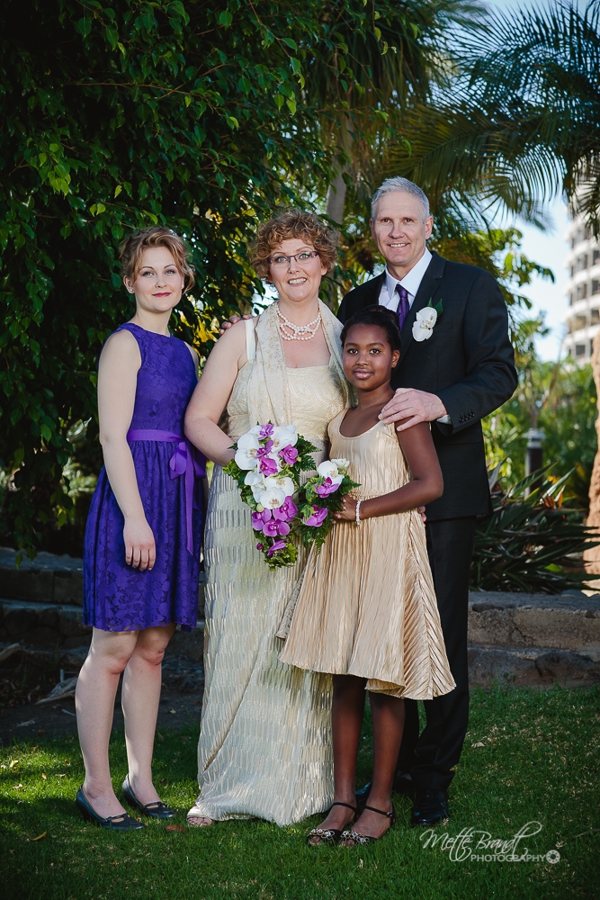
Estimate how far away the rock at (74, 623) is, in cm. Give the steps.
Opposite edges: (58, 629), (90, 629)
Real size ≈ 24.7 cm
Size in pixels = 90 - 58 = 32 px
Focal length ≈ 880 px
Distance from the camera = focal length · real size / size in pixels = 880 · 24.7 / 32 = 679.2 cm
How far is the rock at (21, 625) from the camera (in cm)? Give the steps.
Opposite edges: (0, 623), (37, 623)
Real size ≈ 29.7 cm
Size in pixels = 37 - 0 = 37 px
Distance from the camera = focal length · real size / size in pixels = 880 · 29.7 / 37 = 706.4 cm
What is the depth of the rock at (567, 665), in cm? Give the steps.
Opposite edges: (537, 669), (599, 668)
Real size ≈ 39.8 cm
Size in pixels = √((599 - 537)² + (669 - 668)²) = 62 px
Distance from the camera = focal length · real size / size in pixels = 880 · 39.8 / 62 = 564.9 cm
